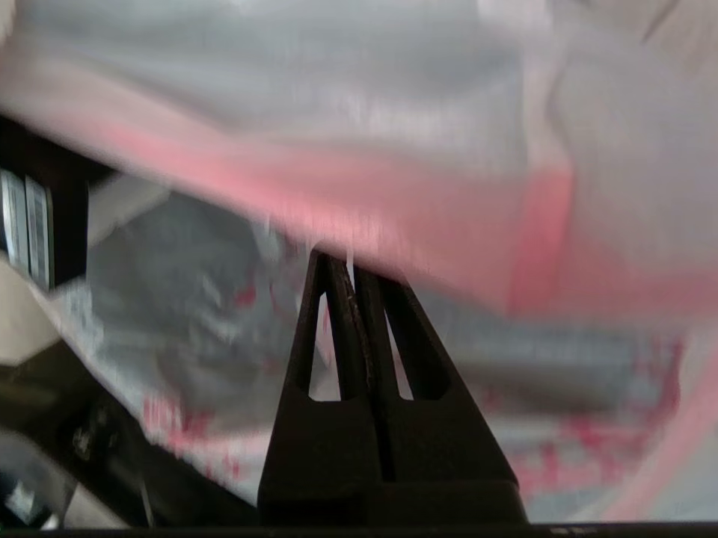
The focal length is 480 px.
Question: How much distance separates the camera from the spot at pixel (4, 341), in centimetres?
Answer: 82.3 centimetres

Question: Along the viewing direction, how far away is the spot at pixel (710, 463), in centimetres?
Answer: 45.4 centimetres

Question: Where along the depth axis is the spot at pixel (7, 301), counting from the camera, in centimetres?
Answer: 76.4 centimetres

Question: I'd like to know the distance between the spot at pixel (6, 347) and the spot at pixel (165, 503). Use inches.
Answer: 25.3 inches

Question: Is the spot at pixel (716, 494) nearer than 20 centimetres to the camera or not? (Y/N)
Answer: N

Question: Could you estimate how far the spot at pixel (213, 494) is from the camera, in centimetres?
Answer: 44.8 centimetres

